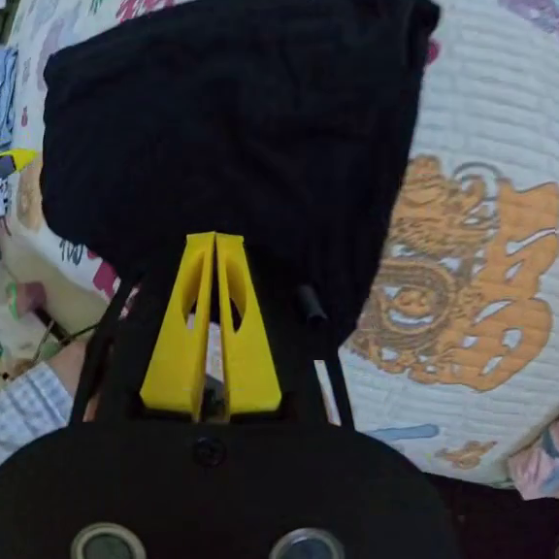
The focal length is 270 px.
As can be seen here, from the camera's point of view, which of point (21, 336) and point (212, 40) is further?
point (21, 336)

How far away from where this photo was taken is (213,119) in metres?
0.204

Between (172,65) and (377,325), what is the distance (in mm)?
295

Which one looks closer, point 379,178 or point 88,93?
point 379,178

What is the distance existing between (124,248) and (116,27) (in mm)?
283

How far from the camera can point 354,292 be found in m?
0.212

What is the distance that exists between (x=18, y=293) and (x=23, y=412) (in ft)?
5.713

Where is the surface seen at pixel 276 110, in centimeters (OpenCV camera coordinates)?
(0.3, -12.8, 18.5)

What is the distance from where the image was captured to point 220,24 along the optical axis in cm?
16.7

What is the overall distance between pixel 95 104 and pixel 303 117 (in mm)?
261

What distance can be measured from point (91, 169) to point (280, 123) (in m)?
0.246

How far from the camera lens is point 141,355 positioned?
0.065 metres

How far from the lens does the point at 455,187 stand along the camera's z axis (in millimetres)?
165

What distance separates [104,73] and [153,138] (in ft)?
0.411

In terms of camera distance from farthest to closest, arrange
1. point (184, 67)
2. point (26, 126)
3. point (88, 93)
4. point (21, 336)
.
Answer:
point (21, 336)
point (26, 126)
point (88, 93)
point (184, 67)

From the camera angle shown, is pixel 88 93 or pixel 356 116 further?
pixel 88 93

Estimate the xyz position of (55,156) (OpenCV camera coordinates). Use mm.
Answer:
(-327, -179, 285)

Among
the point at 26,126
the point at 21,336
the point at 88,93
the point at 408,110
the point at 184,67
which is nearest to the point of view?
the point at 408,110

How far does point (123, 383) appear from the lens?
0.191 ft

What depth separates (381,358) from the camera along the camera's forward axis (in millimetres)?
220

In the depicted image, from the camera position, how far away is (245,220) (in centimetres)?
22.3

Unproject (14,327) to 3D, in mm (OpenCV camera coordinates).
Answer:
(-1843, 429, 1326)

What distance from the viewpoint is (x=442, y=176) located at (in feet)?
0.545
